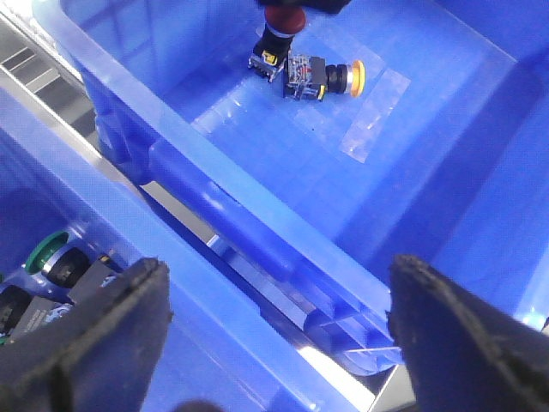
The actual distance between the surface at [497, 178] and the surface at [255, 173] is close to 24.0 centimetres.
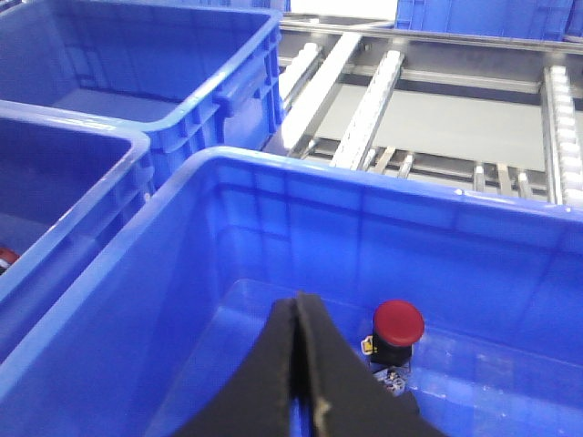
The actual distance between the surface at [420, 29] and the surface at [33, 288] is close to 124.0 centimetres.
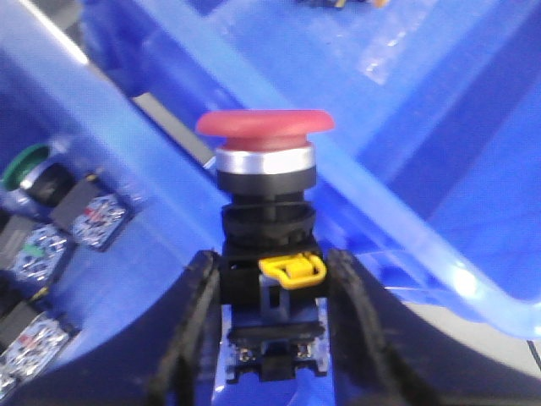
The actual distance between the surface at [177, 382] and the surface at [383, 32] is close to 39.9 centimetres.
